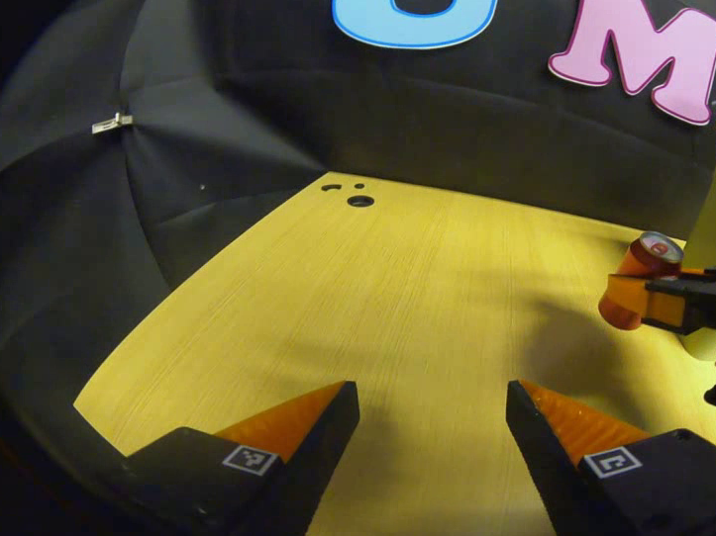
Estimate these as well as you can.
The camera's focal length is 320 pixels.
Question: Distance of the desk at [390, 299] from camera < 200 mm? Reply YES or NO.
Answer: NO

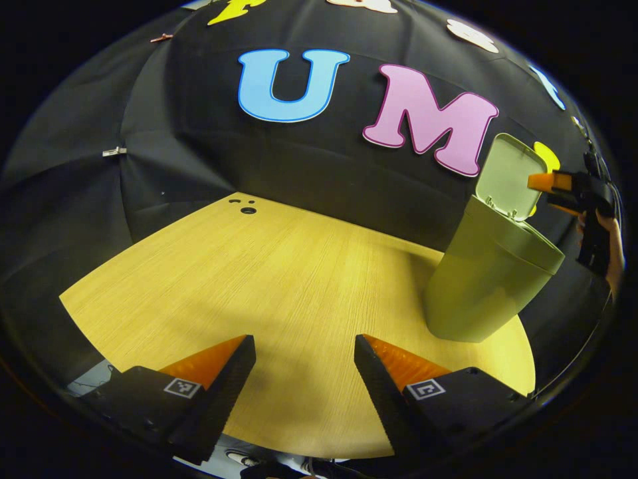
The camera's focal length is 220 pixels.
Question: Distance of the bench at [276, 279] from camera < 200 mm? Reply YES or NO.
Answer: NO

